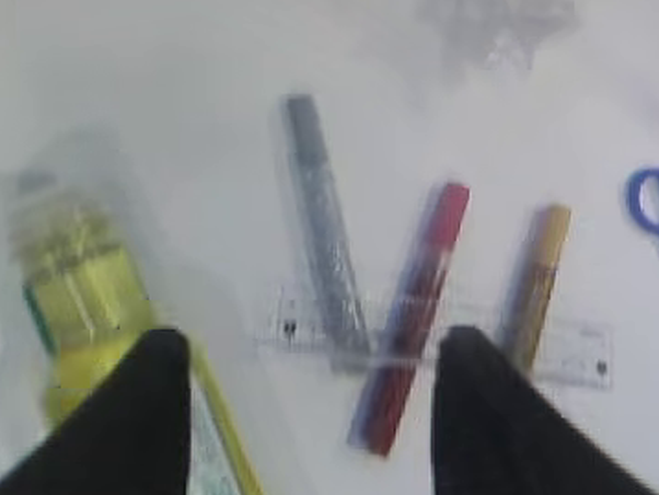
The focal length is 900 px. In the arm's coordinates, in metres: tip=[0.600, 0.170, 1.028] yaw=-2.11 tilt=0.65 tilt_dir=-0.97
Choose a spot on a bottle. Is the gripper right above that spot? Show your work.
Bottle: at (85, 295)
Going straight down, the gripper lands at: (110, 361)
Offset right in the picture ≈ -0.015 m
Offset up in the picture ≈ 0.023 m
Picture right, in the arm's axes = (cos(yaw), sin(yaw)) = (cos(-2.11), sin(-2.11)) = (-0.513, -0.858)
Picture up, in the arm's axes = (-sin(yaw), cos(yaw)) = (0.858, -0.513)
Move = offset right * picture right + offset up * picture up = -0.015 * (-0.513, -0.858) + 0.023 * (0.858, -0.513) = (0.027, 0.001) m
New position = tip + move = (0.600, 0.170) + (0.027, 0.001) = (0.627, 0.171) m
Length of the move = sqrt(0.027^2 + 0.001^2) = 0.027 m
Lined up (within 0.02 m)? 0.027 >= 0.02, so no
